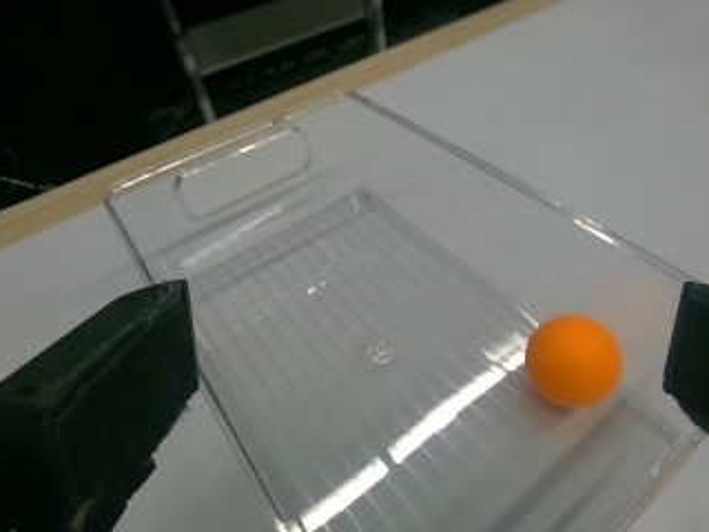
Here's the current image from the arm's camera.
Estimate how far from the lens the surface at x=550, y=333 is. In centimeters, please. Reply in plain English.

Seen from the camera, the surface at x=550, y=333 lies at a depth of 20.2 cm.

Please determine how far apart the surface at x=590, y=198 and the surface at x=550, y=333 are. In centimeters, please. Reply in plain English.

The vector from the surface at x=590, y=198 to the surface at x=550, y=333 has a length of 16.3 cm.

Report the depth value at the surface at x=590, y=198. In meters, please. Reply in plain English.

The camera is separated from the surface at x=590, y=198 by 0.323 m.

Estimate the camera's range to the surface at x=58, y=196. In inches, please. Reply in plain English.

The estimated depth of the surface at x=58, y=196 from the camera is 17.4 in.

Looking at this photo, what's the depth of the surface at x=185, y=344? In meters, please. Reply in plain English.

The estimated depth of the surface at x=185, y=344 from the camera is 0.083 m.

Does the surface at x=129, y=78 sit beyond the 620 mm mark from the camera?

Yes.

